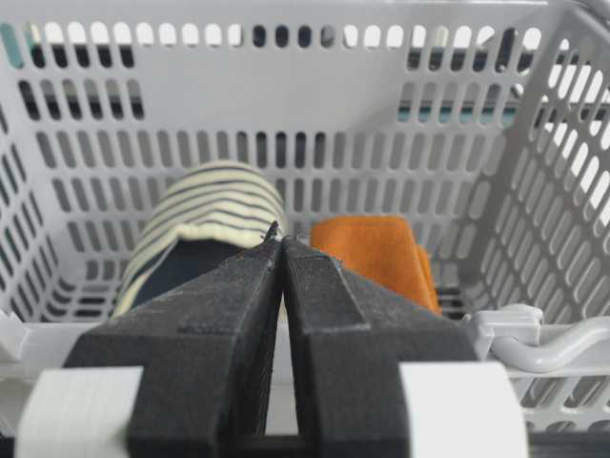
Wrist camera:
<question>At which pixel can you see any cloth, and how far away, in centimeters? If it isn't there, say "none".</question>
<answer>(374,250), 41.7 centimetres</answer>
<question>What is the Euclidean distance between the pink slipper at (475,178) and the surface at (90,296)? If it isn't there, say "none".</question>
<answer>none</answer>
